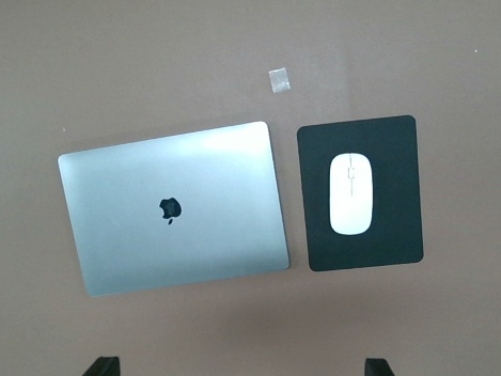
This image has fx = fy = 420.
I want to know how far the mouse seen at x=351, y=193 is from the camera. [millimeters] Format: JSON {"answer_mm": 580}
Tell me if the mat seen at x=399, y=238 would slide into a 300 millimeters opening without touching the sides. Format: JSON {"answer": true}
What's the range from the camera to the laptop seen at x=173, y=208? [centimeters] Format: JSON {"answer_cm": 58.2}
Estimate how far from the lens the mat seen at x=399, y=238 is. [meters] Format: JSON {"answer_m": 0.586}
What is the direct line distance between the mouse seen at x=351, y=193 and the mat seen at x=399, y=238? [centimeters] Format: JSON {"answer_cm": 9.3}
